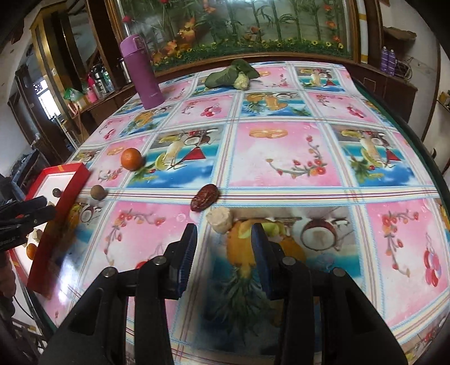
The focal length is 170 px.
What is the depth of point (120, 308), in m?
0.050
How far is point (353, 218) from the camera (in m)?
0.126
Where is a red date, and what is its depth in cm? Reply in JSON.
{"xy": [205, 197], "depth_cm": 16.2}
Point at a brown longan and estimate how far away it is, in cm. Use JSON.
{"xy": [98, 192], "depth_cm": 20.2}
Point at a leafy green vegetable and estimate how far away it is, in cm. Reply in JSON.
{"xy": [232, 74], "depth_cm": 35.3}
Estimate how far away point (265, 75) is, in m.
0.400
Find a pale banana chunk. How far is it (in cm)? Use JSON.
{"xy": [219, 221], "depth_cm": 14.0}
